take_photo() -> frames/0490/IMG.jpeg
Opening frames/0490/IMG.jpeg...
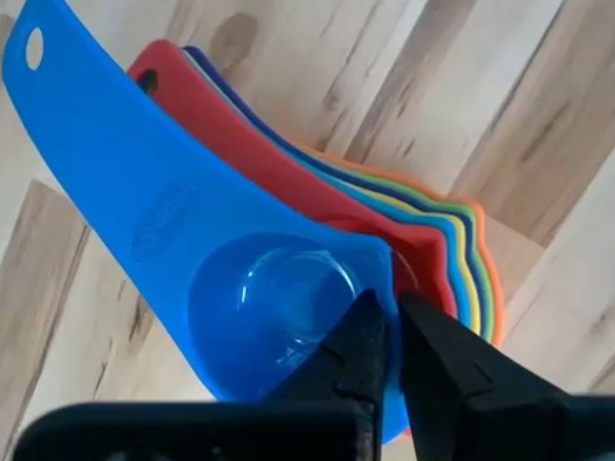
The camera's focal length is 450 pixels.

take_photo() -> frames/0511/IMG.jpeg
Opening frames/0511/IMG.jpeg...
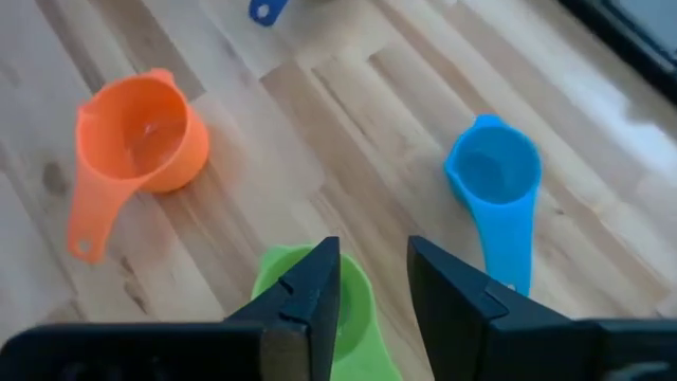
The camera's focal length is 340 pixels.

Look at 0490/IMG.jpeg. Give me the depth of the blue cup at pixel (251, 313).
116mm.
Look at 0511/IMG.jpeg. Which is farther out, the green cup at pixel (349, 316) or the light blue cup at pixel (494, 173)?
The light blue cup.
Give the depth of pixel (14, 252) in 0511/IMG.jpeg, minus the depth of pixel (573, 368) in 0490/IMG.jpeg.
117mm.
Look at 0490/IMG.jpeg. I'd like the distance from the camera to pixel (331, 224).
117mm.
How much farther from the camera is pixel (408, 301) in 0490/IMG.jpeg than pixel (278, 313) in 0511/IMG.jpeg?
35mm.
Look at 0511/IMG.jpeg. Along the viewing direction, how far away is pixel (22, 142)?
309mm.
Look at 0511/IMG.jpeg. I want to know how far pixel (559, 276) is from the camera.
268mm.
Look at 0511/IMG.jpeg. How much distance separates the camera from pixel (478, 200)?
251mm.
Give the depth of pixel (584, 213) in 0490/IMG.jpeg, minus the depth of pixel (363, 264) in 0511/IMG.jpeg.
-115mm.
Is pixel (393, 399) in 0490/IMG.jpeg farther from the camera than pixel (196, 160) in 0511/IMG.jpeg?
No.
